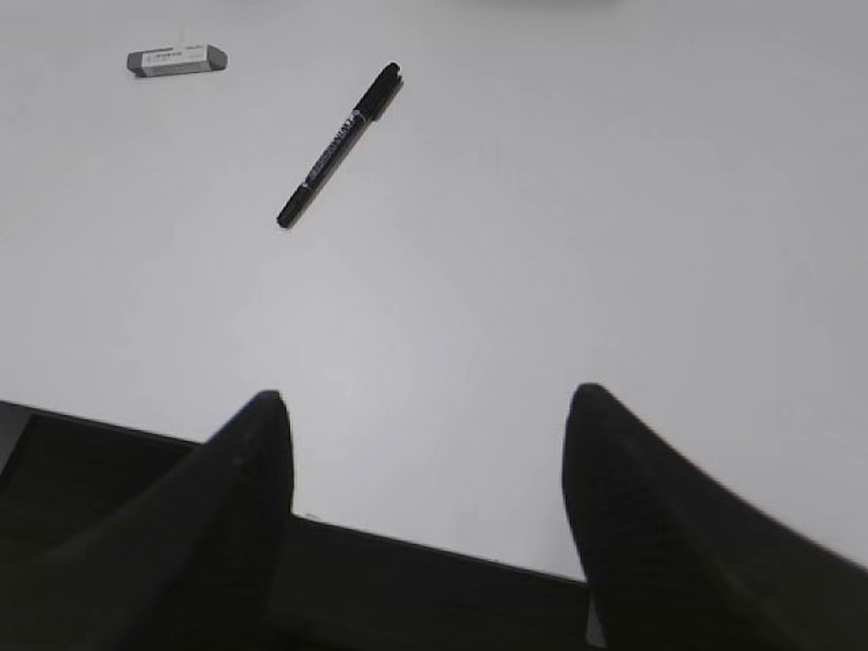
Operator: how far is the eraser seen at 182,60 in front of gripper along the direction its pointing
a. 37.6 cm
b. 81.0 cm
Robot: a.
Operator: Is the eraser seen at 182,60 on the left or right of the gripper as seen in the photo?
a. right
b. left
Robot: b.
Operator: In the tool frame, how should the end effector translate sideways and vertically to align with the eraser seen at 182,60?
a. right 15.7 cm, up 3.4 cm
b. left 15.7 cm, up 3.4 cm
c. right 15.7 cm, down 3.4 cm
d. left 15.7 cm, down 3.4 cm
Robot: b.
